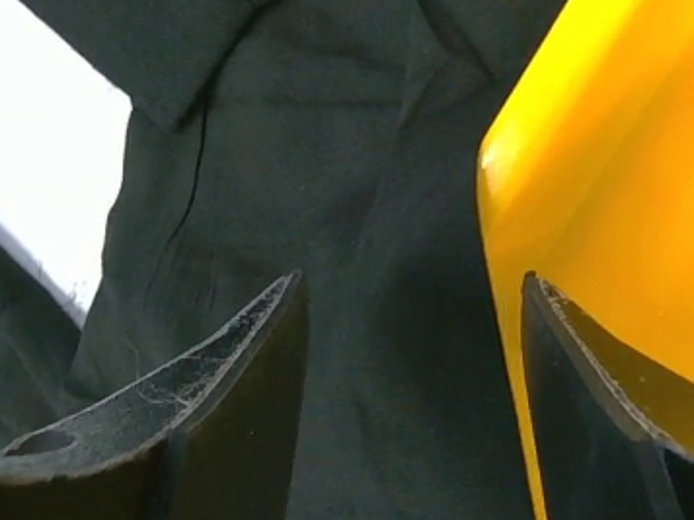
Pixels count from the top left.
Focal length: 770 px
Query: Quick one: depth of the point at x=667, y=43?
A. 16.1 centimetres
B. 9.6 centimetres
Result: A.
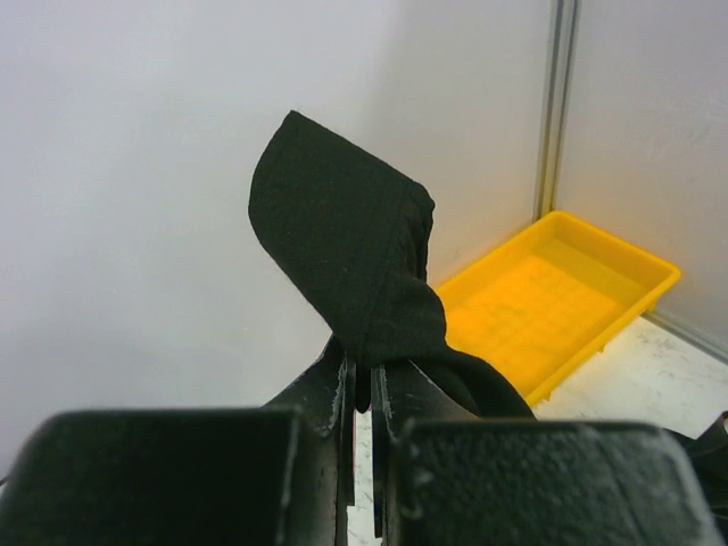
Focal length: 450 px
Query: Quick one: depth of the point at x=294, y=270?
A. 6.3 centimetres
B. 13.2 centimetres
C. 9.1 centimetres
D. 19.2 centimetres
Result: B.
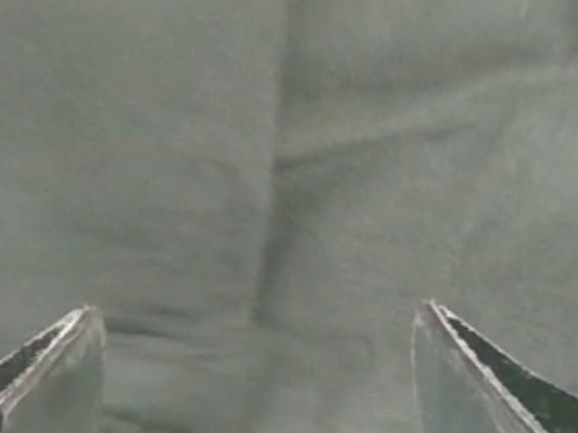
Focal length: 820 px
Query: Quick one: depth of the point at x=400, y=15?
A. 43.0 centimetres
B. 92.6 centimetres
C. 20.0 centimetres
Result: C.
